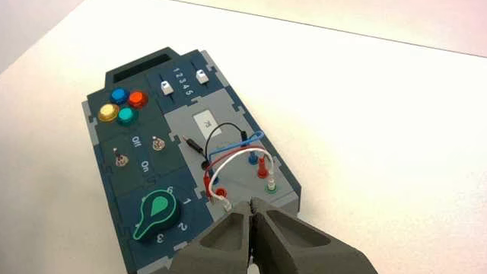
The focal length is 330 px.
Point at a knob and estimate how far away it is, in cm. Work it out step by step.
Position in the image: (157, 215)
Edges: (137, 222), (178, 200)
Span in pixels = √((178 - 137)² + (222 - 200)²) = 47 px
Actual span ≈ 5.1 cm
Depth = focal length · actual span / span in pixels = 330 · 5.1 / 47 = 35.8 cm
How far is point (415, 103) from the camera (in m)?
0.508
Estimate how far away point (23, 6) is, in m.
0.716
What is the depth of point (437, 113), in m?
0.491
